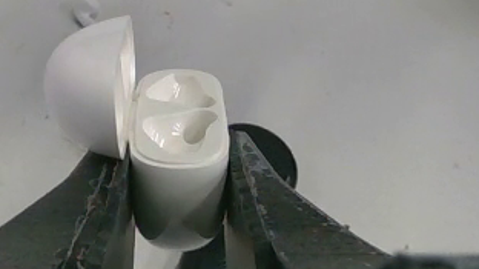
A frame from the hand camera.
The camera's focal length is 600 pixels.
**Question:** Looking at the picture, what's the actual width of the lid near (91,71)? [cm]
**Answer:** 1.8 centimetres.

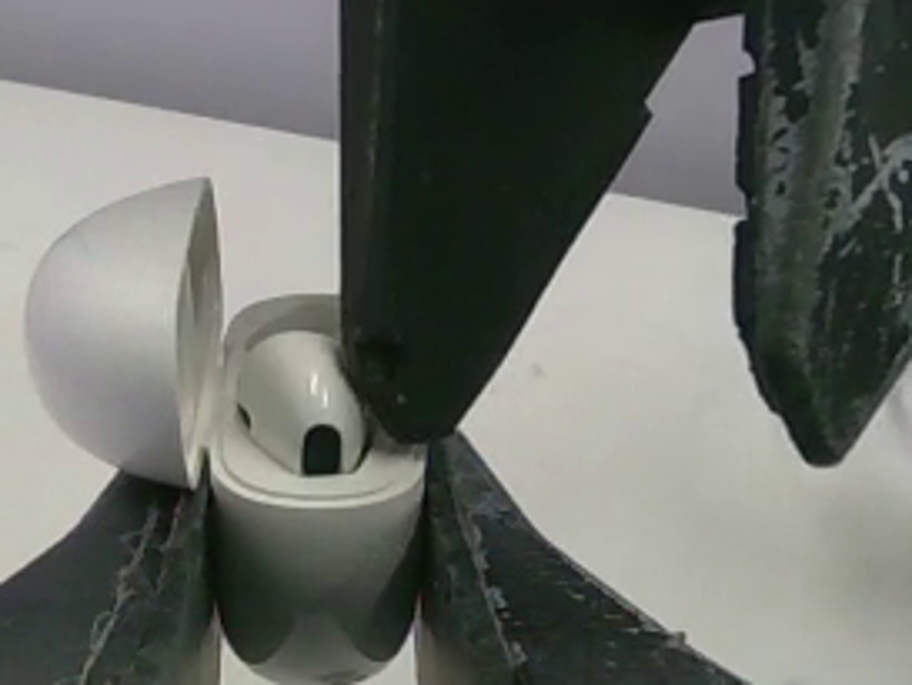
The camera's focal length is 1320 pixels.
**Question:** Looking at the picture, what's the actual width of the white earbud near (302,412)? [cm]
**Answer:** 1.1 centimetres.

